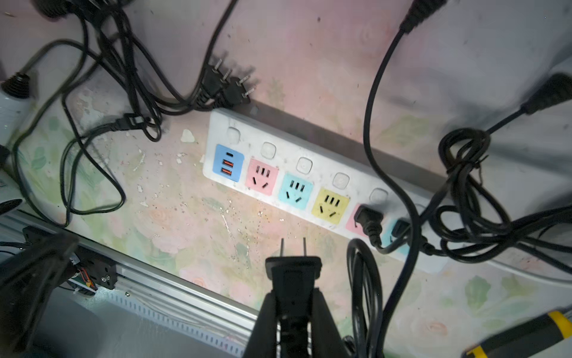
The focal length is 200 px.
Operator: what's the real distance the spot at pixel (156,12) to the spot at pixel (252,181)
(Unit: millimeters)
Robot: 208 millimetres
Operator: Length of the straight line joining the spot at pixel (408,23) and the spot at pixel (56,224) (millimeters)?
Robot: 622 millimetres
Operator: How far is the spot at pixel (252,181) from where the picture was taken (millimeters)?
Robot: 239 millimetres
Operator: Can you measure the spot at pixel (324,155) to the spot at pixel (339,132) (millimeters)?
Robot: 37 millimetres
